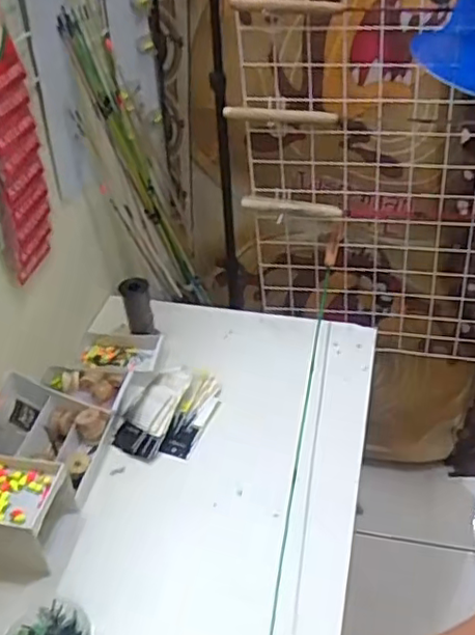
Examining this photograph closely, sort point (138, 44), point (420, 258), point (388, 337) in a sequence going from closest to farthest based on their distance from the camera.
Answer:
point (138, 44) → point (420, 258) → point (388, 337)

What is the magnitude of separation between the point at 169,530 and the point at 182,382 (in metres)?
0.219

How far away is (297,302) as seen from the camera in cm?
135.7

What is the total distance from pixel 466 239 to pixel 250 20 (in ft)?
1.805

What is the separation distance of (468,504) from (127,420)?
1.004m

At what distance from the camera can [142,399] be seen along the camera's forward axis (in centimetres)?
95.4

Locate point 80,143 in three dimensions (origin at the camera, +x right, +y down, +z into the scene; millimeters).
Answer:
(-240, -267, 999)

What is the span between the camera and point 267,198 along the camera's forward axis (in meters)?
1.200

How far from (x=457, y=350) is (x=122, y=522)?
82.0 centimetres

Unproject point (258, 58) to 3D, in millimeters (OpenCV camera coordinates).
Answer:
(37, -454, 1114)

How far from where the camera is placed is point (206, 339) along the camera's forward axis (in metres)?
1.064

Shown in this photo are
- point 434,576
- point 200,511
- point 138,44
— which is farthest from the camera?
point 434,576

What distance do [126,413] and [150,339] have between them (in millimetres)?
150

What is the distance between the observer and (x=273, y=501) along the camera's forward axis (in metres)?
0.863

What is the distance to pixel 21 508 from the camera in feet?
2.523

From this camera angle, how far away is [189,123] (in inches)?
51.30

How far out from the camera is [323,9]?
0.934 meters

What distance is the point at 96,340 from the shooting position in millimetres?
1084

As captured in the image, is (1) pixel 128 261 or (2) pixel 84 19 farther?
(1) pixel 128 261

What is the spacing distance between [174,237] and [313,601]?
653 millimetres

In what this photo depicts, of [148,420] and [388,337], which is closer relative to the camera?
[148,420]

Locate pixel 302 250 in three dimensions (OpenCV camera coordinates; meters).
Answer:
(0.132, -0.136, 1.299)

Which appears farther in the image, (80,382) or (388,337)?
(388,337)
